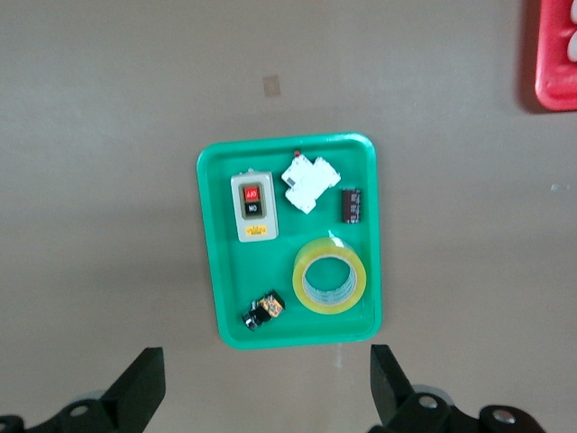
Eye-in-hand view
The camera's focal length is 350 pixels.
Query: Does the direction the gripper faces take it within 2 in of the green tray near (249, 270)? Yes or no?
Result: No
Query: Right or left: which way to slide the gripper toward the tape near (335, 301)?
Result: The answer is right.
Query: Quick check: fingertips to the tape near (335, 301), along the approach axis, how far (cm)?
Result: Approximately 36.9 cm.
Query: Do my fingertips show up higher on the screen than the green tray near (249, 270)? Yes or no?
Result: No.
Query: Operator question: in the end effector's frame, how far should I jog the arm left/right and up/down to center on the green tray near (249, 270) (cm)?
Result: Move 5.9 cm left and 5.5 cm down.
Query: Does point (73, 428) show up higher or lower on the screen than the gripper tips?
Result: In the frame, point (73, 428) appears lower than the gripper tips.
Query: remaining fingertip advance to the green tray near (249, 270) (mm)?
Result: Something like 406 mm.
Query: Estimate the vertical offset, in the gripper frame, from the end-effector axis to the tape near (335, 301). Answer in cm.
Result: Shift 9.6 cm down.
